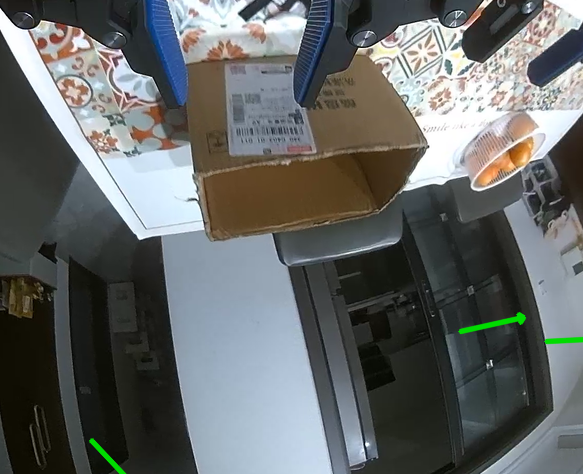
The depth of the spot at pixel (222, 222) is 38.1 cm.
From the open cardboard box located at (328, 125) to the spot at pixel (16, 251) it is 46.9 cm.
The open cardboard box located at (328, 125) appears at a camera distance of 27.9 cm.
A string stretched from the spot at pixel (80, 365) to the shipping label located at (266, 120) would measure 294.8 cm.
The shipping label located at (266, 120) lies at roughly 27.1 cm from the camera.
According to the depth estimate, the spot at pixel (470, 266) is 183.7 cm from the camera.
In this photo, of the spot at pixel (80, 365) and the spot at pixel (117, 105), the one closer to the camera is the spot at pixel (117, 105).
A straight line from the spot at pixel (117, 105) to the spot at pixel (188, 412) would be 135.5 cm long.
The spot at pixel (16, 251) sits 34.7 cm from the camera.
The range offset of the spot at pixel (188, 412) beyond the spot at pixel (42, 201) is 84.8 cm.
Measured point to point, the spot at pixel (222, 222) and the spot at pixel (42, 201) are 30.9 cm apart.
